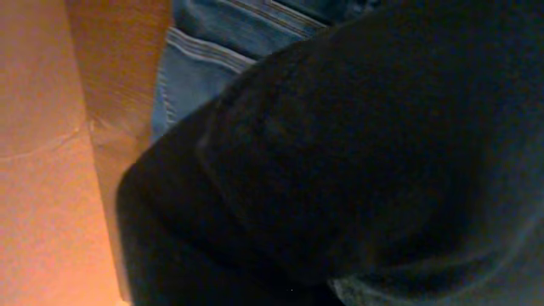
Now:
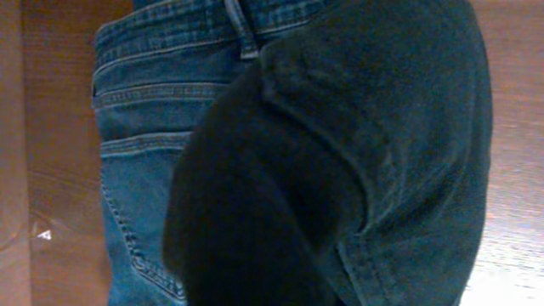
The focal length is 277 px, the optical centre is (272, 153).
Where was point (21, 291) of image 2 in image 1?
[91, 174]
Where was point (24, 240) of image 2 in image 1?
[86, 134]
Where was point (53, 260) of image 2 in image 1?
[108, 154]
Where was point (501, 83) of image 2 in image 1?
out of view
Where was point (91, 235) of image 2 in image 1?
[131, 137]
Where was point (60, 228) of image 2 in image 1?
[109, 128]
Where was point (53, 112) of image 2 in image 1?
[90, 20]
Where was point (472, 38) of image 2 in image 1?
out of view
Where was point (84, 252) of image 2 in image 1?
[128, 150]
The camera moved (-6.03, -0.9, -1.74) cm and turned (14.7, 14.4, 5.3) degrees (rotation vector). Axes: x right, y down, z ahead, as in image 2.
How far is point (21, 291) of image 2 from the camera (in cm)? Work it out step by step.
In image 1: (91, 174)
Lens distortion: small
With the camera's turn undone = (91, 174) rotated by (-14.7, -14.4, -5.3) degrees = (-44, 291)
Shift in x = -44 - 21 = -65 px
Pixels from centre = -44 - 272 = -316 px
Depth = (focal length × move right - pixels from centre × move ahead) / shift = (277 × (-6.03) - (-316) × (-1.74)) / (-65) = (-1670.31 - 549.84) / (-65) = -2220.15 / (-65) = 34.2 cm
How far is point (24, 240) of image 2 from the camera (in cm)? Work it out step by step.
In image 1: (86, 134)
Lens distortion: small
With the camera's turn undone = (86, 134) rotated by (-14.7, -14.4, -5.3) degrees = (-44, 237)
Shift in x = -44 - 24 = -68 px
Pixels from centre = -44 - 272 = -316 px
Depth = (focal length × move right - pixels from centre × move ahead) / shift = (277 × (-6.03) - (-316) × (-1.74)) / (-68) = (-1670.31 - 549.84) / (-68) = -2220.15 / (-68) = 32.6 cm
